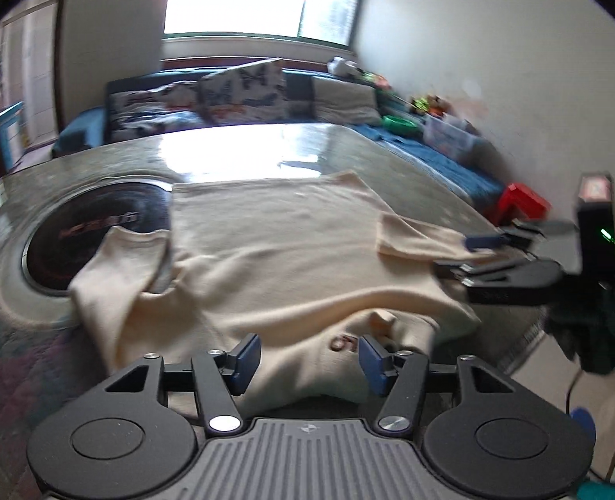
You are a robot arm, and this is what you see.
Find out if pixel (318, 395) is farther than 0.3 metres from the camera no
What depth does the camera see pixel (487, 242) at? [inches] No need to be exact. 11 inches
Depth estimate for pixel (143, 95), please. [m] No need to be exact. 1.39 metres
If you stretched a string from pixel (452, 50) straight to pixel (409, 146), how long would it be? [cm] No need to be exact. 101 centimetres
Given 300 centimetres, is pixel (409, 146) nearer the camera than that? yes
